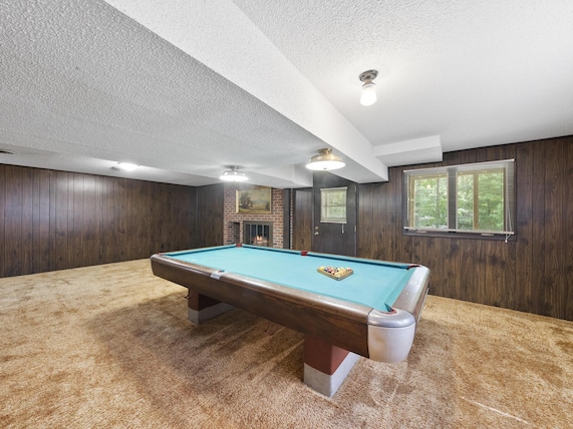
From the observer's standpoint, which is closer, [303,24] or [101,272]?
[303,24]

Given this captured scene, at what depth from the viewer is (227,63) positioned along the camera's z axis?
1.06 m

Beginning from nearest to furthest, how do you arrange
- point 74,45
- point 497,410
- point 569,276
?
point 74,45
point 497,410
point 569,276

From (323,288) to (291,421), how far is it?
2.71 feet

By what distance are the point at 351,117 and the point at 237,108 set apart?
4.74 ft

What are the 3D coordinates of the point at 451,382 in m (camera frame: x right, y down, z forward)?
(1.24, 1.28, 1.83)

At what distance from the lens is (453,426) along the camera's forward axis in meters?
1.46

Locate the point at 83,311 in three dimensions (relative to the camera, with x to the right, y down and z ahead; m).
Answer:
(-2.61, 1.24, 2.77)

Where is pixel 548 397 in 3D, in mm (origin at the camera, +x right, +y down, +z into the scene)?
(1826, 1286, 1735)

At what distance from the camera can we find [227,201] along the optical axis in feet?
21.6

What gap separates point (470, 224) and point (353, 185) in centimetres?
180

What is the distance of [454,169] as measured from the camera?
3634 millimetres

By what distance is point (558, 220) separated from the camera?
3.08 meters

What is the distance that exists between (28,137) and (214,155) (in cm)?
153

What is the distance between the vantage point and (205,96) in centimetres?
125

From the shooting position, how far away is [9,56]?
87 cm

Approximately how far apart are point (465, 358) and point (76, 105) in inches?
140

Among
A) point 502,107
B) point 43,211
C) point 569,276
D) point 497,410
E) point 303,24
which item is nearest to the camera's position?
point 303,24

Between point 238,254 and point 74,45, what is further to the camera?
point 238,254

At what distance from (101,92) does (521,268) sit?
4818 mm

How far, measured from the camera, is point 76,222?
4.97 m

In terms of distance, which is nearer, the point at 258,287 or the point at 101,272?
the point at 258,287

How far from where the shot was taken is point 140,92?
119cm
